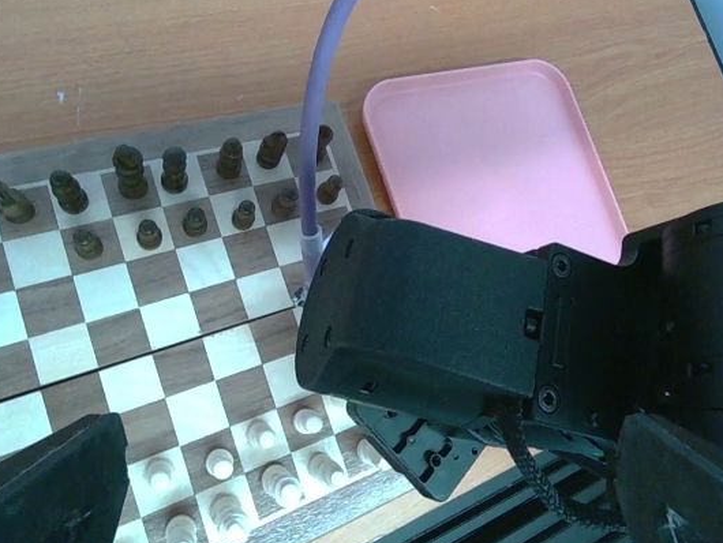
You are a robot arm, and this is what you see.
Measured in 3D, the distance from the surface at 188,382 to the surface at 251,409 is 1.7 inches.
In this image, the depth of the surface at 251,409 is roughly 13.4 inches.
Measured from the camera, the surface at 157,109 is 15.1 inches away.
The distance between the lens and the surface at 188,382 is 13.0 inches.
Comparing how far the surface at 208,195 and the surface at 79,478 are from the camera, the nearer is the surface at 79,478.
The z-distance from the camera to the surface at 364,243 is 5.7 inches.
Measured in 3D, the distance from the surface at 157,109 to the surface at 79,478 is 13.9 inches.
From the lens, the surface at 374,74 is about 17.7 inches away.
